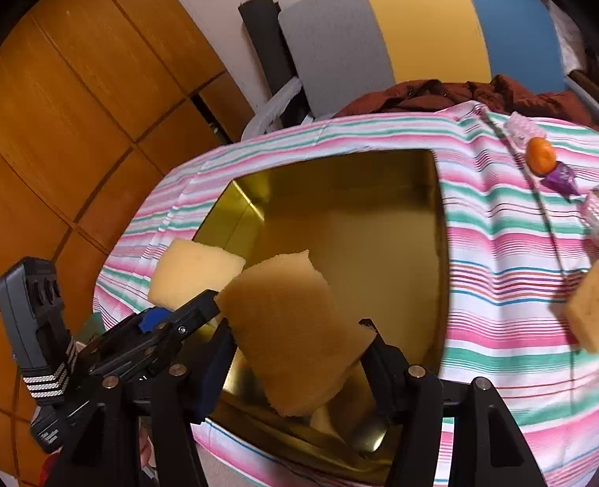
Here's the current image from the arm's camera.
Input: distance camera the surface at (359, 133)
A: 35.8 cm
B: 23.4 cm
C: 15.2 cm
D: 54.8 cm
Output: A: 35.8 cm
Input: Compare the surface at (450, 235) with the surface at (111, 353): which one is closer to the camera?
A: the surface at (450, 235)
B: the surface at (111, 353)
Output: B: the surface at (111, 353)
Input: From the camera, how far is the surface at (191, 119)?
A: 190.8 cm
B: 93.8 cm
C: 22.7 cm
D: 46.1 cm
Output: B: 93.8 cm
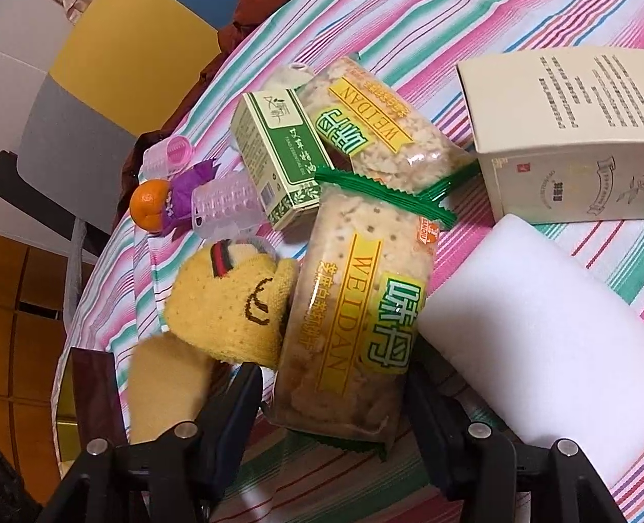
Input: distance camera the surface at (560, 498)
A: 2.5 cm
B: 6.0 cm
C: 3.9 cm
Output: C: 3.9 cm
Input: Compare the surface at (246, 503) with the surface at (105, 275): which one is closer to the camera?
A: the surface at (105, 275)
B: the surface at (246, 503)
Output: B: the surface at (246, 503)
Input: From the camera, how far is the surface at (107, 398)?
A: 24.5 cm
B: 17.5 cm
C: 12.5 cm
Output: A: 24.5 cm
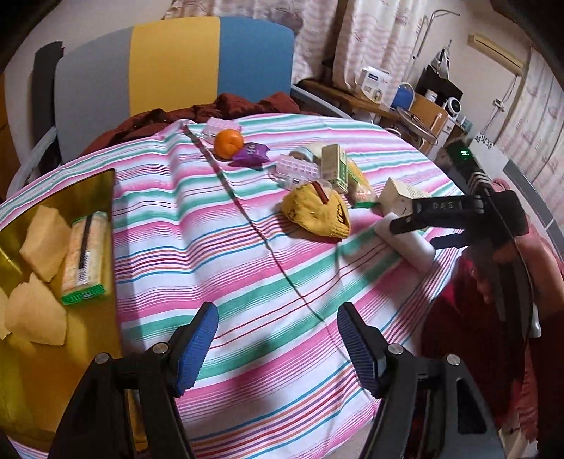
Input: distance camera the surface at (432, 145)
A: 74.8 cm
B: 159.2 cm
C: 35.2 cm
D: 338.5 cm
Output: B: 159.2 cm
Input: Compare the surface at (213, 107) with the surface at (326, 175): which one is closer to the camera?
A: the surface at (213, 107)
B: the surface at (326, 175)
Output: B: the surface at (326, 175)
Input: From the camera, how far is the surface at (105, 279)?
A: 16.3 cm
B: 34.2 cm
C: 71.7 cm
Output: A: 16.3 cm
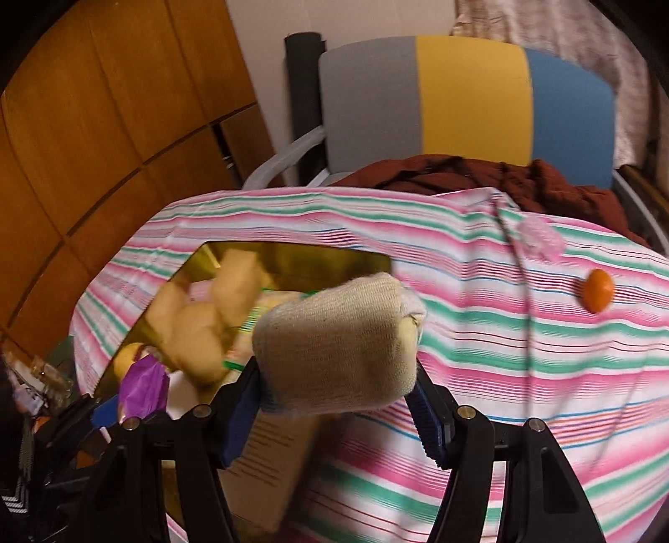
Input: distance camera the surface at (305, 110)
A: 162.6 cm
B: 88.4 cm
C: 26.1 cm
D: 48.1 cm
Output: B: 88.4 cm
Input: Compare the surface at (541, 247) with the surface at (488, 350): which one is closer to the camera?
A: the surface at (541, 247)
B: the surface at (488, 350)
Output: B: the surface at (488, 350)
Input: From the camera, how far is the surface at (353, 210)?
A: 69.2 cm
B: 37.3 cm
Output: B: 37.3 cm
